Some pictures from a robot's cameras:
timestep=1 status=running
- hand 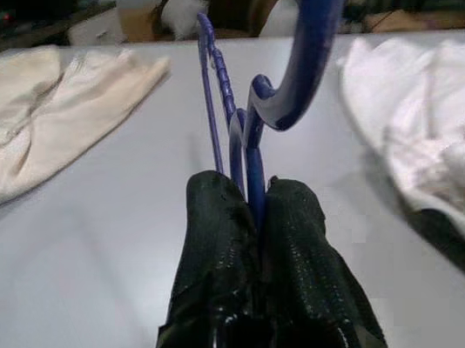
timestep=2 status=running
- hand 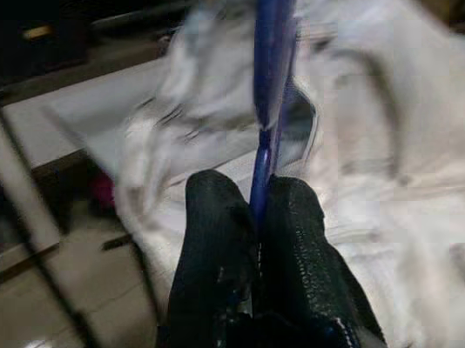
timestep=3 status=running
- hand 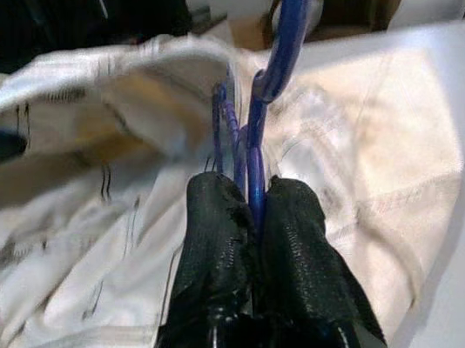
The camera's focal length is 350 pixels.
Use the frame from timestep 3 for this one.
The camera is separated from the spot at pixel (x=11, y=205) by 11.0 in.
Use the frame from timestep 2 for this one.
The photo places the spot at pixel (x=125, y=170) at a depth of 12.9 in.
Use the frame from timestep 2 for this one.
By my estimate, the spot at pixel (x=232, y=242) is 2.6 in from the camera.
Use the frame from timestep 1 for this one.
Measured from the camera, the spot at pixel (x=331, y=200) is 11.6 in away.
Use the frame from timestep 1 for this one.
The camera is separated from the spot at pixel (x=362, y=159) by 13.4 in.
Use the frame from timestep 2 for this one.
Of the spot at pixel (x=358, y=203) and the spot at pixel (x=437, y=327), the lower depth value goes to the spot at pixel (x=437, y=327).
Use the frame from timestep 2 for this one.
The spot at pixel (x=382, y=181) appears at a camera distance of 12.8 in.
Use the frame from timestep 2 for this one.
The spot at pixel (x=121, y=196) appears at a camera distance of 12.5 in.
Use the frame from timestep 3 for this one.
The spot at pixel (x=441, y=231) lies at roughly 9.1 in from the camera.
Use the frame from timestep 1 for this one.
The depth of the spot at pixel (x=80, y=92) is 20.4 in.
